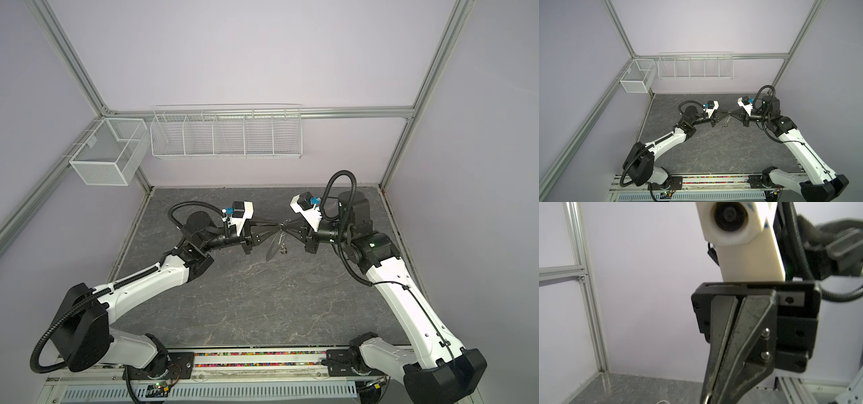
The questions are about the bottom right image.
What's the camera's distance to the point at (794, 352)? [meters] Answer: 0.142 meters from the camera.
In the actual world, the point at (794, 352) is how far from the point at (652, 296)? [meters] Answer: Looks like 0.582 meters.
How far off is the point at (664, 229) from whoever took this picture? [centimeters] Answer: Depth: 61.0 centimeters.
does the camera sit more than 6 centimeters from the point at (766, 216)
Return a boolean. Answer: true
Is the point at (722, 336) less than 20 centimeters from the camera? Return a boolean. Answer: true
